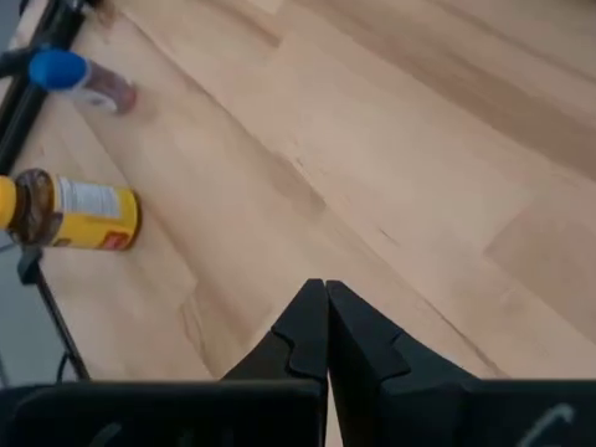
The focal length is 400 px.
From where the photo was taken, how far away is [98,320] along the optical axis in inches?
17.95

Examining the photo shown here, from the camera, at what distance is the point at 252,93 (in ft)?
1.22

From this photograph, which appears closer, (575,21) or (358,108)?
(575,21)

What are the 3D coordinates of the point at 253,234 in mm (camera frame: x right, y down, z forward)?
(-39, 9, 352)

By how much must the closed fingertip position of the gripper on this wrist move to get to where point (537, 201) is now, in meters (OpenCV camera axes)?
(0.134, -0.032, 0.133)

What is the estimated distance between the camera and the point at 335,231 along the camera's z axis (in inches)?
12.21

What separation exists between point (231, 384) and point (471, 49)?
0.976ft

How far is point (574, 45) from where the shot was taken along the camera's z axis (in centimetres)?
24.1

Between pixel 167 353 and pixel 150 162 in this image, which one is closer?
pixel 167 353

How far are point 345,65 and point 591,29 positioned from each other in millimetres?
159

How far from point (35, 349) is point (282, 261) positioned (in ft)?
7.36

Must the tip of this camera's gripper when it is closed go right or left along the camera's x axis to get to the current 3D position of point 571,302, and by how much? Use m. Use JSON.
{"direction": "right", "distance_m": 0.146}

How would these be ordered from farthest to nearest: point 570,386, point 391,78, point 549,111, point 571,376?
point 391,78
point 549,111
point 571,376
point 570,386

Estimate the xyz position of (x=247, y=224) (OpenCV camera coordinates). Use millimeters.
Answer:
(-45, 1, 357)

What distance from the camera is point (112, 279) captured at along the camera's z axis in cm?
45.0

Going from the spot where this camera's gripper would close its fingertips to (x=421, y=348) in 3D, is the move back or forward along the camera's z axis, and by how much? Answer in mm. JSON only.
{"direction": "back", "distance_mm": 41}

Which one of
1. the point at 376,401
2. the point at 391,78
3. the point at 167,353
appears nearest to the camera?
the point at 376,401

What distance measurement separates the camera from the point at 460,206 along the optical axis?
0.870 feet

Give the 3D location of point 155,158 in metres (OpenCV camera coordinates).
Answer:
(-0.154, -0.071, 0.433)

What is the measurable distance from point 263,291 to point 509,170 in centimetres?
20.3

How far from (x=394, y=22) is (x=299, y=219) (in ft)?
0.54

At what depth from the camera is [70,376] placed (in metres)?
0.46

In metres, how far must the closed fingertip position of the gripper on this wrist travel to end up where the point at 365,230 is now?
0.19

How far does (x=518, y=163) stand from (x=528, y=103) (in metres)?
0.04

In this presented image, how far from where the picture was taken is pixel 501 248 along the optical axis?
0.821 ft

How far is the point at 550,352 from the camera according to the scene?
23.1cm
